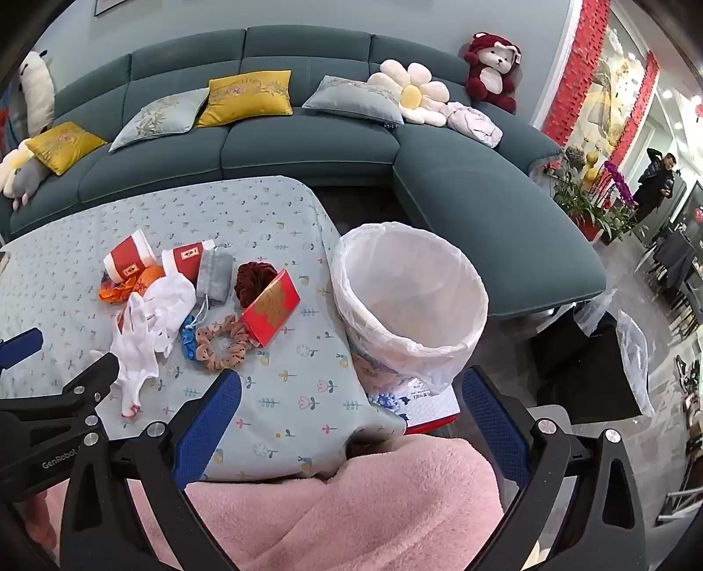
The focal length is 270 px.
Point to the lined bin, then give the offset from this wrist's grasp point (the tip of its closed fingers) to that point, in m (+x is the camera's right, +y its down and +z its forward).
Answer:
(409,303), offset (0.120, -0.019, 0.452)

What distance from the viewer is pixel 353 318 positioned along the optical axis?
1.129 feet

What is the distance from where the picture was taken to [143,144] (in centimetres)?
74.3

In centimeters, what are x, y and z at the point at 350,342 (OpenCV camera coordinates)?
(-0.4, 6.8, 38.7)

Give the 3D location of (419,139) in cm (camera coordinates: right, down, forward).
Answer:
(28.6, -66.8, 100.4)

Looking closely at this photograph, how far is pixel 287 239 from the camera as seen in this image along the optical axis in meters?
0.45

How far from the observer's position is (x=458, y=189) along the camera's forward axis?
2.492 ft

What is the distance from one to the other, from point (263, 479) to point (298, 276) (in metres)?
0.28

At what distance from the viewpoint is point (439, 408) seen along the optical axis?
0.55 metres

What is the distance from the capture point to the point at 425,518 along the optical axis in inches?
5.65

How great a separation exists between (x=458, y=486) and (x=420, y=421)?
0.39 metres

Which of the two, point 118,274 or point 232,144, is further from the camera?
point 232,144

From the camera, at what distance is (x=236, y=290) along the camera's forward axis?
353 mm

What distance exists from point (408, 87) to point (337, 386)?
1.57m

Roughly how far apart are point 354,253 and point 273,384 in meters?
0.24

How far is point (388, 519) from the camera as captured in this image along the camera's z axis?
6.05 inches

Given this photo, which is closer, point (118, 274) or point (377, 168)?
point (118, 274)
